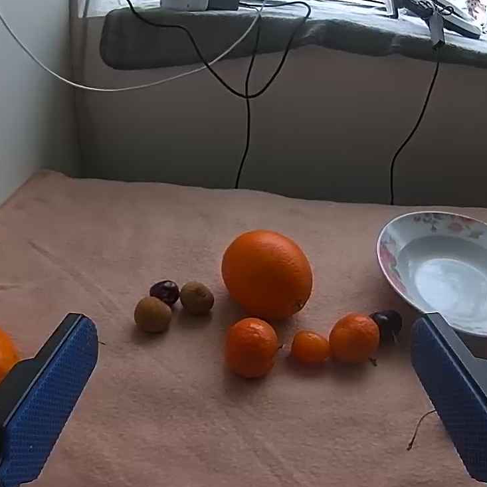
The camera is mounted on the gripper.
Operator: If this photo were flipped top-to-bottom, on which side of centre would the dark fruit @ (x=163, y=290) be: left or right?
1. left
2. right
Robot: 1
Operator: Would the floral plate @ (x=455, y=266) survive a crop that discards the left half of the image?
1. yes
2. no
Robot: 1
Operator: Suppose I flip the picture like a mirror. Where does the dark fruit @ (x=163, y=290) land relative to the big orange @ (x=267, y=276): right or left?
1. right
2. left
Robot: 1
